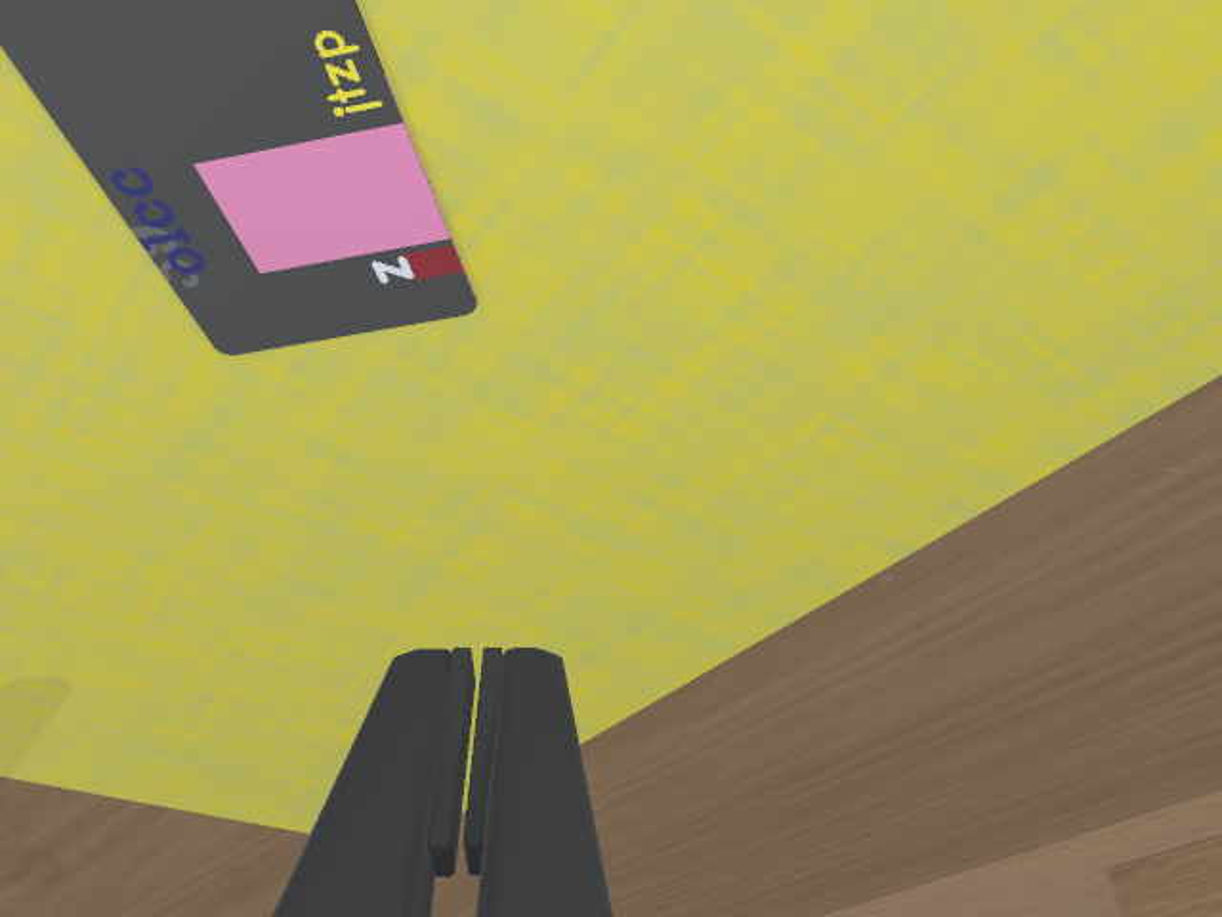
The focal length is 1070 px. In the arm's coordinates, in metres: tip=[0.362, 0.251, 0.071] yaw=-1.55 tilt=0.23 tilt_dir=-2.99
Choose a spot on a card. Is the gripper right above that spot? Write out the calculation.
Card: at (249, 159)
Where the gripper would land: (501, 55)
Offset right in the picture ≈ -0.043 m
Offset up in the picture ≈ -0.018 m
Picture right, in the arm's axes = (cos(yaw), sin(yaw)) = (cos(-1.55), sin(-1.55)) = (0.021, -1.000)
Picture up, in the arm's axes = (-sin(yaw), cos(yaw)) = (1.000, 0.021)
Move = offset right × picture right + offset up × picture up = -0.043 × (0.021, -1.000) + (-0.018) × (1.000, 0.021) = (-0.019, 0.043) m
Target = tip + move = (0.362, 0.251) + (-0.019, 0.043) = (0.343, 0.294) m
Distance to move = √((-0.019)² + 0.043²) = 0.047 m
Lined up (within 0.02 m)? 0.047 ≥ 0.02, so no
